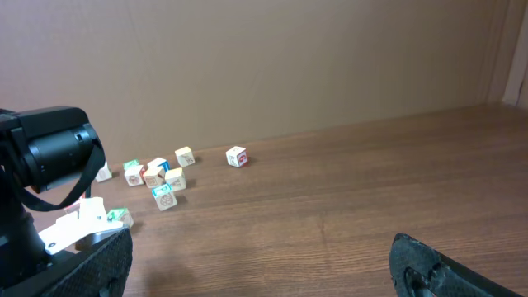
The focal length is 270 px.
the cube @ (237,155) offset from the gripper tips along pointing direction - 15.5 inches
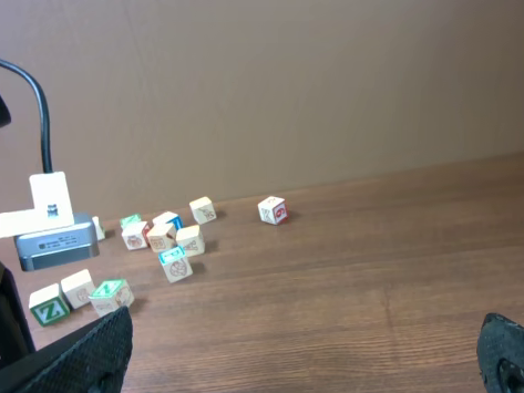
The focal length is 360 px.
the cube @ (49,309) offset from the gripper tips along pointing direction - 9.6 inches
